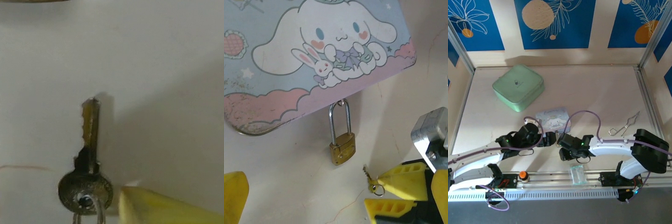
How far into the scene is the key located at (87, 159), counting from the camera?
Roughly 0.094m.
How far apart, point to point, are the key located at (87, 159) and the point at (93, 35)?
Looks like 0.034m.
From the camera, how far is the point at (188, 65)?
About 0.086m from the camera.
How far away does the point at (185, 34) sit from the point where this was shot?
Roughly 0.084m from the viewpoint.
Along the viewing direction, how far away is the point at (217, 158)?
Depth: 0.092m.
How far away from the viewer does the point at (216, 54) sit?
I'd estimate 0.085m.
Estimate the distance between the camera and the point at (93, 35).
About 0.086m from the camera.
